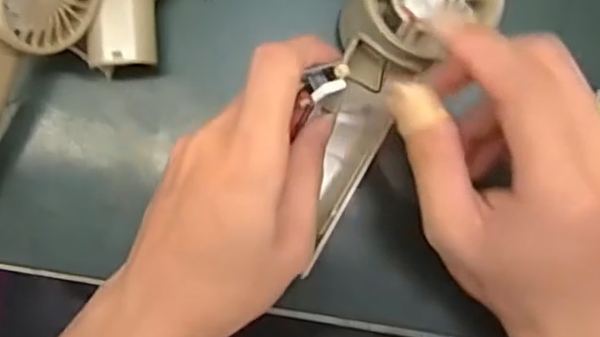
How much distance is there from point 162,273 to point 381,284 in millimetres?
135

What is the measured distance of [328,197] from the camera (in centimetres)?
29.1

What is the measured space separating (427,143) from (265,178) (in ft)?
0.202

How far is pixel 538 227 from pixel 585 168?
0.025 metres

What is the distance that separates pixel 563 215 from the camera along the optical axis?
0.229 metres

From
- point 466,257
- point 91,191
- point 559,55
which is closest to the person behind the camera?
point 559,55

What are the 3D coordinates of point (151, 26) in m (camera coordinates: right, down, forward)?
(-0.072, -0.068, 0.304)

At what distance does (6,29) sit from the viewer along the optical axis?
258 mm

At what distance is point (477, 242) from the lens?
252 mm

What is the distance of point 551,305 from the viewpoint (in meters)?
0.268

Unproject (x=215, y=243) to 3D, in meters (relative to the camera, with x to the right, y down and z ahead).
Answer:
(-0.032, 0.028, 0.237)

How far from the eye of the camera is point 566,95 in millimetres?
228

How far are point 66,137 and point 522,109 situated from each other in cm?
22.2

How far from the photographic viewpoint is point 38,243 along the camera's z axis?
0.311 metres

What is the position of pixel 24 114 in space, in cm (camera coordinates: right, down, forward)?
(-15.2, -3.0, 33.6)

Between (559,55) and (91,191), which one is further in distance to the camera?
(91,191)

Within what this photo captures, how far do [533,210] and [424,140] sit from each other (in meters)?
0.044

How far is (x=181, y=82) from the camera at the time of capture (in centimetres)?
32.7

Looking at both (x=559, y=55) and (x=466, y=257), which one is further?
(x=466, y=257)

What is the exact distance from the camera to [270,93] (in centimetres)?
23.8

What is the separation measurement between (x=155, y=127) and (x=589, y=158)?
0.630 ft

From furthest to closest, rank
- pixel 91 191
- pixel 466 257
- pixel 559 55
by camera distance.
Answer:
pixel 91 191 > pixel 466 257 > pixel 559 55
